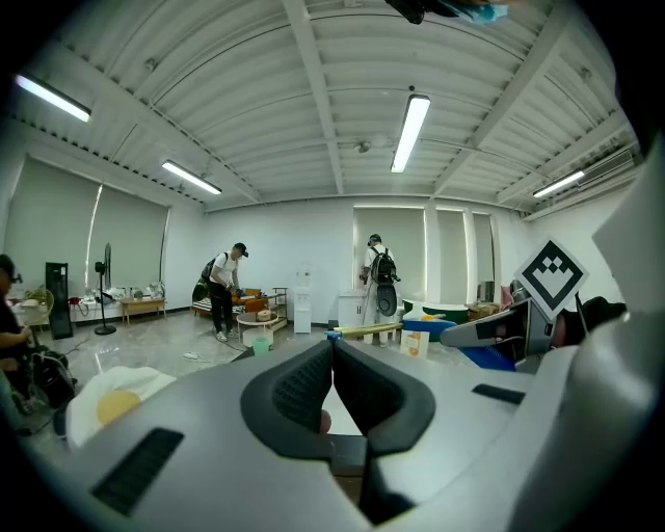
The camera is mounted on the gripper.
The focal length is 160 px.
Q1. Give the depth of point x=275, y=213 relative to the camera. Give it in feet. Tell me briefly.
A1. Maybe 12.0ft.

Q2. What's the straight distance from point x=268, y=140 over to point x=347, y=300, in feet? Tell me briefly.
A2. 9.5ft or so.

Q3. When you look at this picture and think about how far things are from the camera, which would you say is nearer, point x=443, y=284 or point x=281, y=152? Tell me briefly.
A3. Point x=281, y=152 is nearer the lens.

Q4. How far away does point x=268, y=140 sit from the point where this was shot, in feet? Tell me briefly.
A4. The depth is 6.2ft.

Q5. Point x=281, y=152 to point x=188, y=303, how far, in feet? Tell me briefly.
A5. I'd say 14.8ft.

